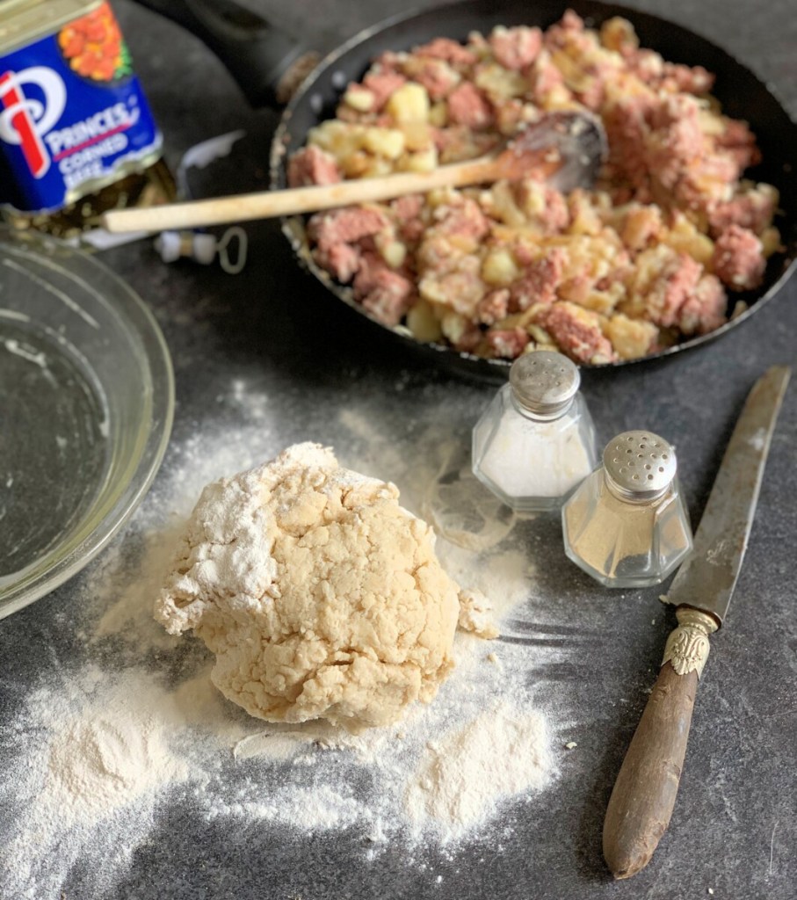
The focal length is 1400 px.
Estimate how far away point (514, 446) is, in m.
0.626
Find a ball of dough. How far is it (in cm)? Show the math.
Location: (314, 594)
Endpoints: (195, 508), (438, 685)
Apparent span = sqrt((438 - 195)**2 + (685 - 508)**2) = 301 px
True span ~ 12.6 cm
Depth = focal length * true span / apparent span = 1400 * 12.6 / 301 = 58.6 cm
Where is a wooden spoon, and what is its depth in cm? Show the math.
Location: (525, 153)
Endpoints: (107, 228), (604, 146)
Apparent span = sqrt((604 - 107)**2 + (228 - 146)**2) = 504 px
True span ~ 25.2 cm
Depth = focal length * true span / apparent span = 1400 * 25.2 / 504 = 70.0 cm
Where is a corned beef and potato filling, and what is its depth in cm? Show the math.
Location: (529, 227)
Endpoints: (288, 173), (770, 220)
Apparent span = sqrt((770 - 288)**2 + (220 - 173)**2) = 484 px
True span ~ 23.9 cm
Depth = focal length * true span / apparent span = 1400 * 23.9 / 484 = 69.1 cm
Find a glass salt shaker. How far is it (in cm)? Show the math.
Location: (535, 435)
Endpoints: (521, 511), (552, 352)
Apparent span = sqrt((552 - 521)**2 + (511 - 352)**2) = 162 px
True span ~ 7.2 cm
Depth = focal length * true span / apparent span = 1400 * 7.2 / 162 = 62.2 cm
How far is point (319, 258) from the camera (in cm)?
68.7
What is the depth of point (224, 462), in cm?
67.1
